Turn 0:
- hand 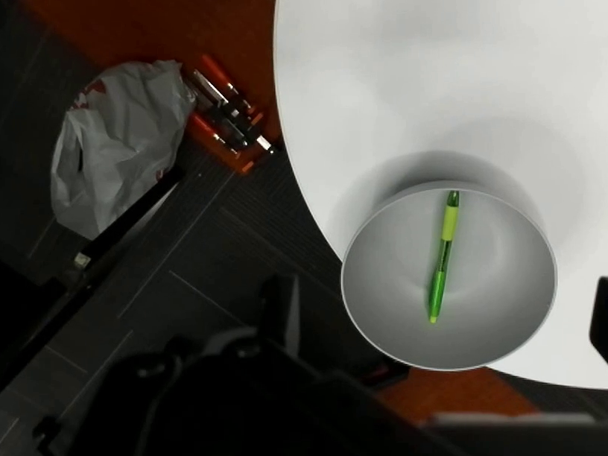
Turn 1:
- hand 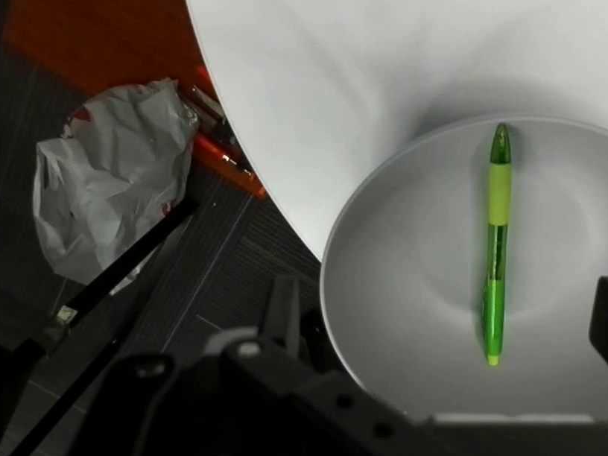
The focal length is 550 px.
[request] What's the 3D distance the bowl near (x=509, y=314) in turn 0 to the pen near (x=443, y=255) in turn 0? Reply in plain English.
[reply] approx 77 mm
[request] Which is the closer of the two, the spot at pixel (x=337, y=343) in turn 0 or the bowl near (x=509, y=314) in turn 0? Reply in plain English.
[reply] The bowl near (x=509, y=314) in turn 0 sits closer.
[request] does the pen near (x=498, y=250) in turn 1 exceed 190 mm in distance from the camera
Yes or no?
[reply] yes
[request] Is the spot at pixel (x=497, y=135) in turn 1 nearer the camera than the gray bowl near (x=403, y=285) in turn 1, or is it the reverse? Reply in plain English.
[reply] The spot at pixel (x=497, y=135) in turn 1.
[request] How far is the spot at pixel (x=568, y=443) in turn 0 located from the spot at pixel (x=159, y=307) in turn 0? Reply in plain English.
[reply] Roughly 1540 mm.
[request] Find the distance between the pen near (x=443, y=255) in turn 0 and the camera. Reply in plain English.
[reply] 477 mm, roughly.
